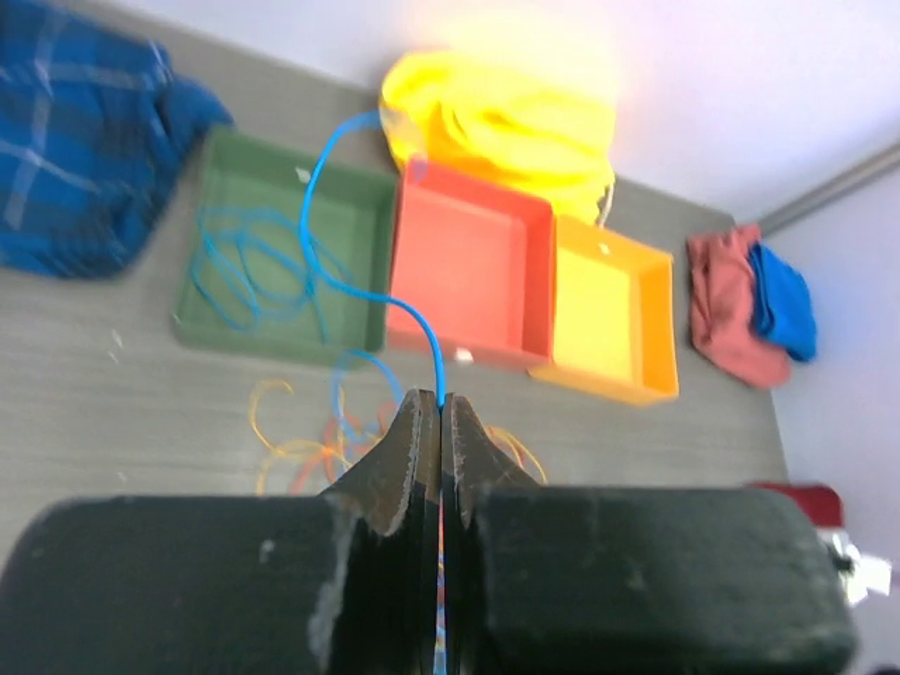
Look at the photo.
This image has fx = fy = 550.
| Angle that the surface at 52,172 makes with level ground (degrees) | 27 |
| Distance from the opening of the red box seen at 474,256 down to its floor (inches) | 2.3 |
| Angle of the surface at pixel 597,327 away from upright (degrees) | 90 |
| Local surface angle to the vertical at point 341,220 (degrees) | 89 |
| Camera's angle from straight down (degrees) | 32 |
